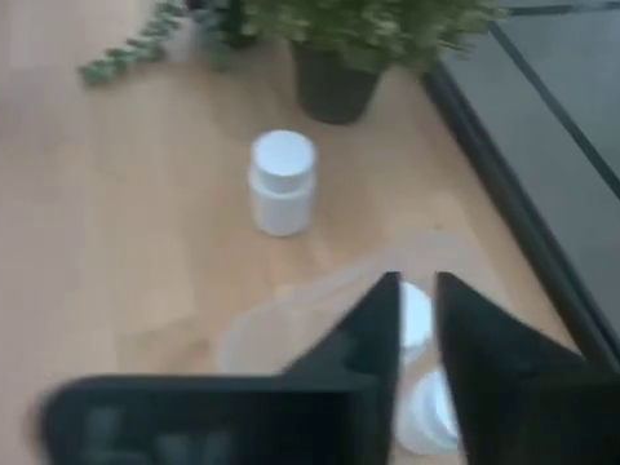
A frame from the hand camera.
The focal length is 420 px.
0.022 m wide hole, the white bottle at pixel 280,172 pass or not
Answer:
Nope
